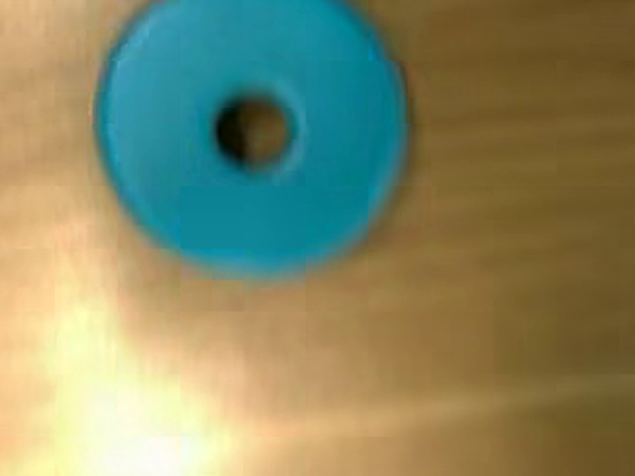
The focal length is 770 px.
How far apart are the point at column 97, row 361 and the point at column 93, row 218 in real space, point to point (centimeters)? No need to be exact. 3
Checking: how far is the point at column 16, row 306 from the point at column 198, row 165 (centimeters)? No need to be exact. 6
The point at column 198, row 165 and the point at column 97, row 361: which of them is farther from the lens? point at column 97, row 361
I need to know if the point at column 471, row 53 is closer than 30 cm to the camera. yes
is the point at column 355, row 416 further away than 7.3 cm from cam yes
